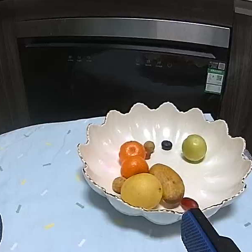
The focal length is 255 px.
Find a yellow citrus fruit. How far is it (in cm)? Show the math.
Position in the image: (141, 190)
Endpoints: (122, 185), (162, 195)
Size in pixels = sqrt((162 - 122)^2 + (195 - 185)^2) = 41 px
True size: about 5.8 cm
Depth = focal length * true size / size in pixels = 255 * 5.8 / 41 = 36.1 cm
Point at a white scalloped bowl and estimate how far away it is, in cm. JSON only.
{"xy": [219, 179], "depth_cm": 39.2}
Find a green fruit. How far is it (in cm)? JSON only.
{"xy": [194, 146], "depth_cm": 42.8}
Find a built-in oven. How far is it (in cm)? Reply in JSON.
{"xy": [123, 66], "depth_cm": 64.7}
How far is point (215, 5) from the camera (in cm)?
47.4
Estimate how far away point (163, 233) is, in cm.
33.7
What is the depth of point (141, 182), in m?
0.341
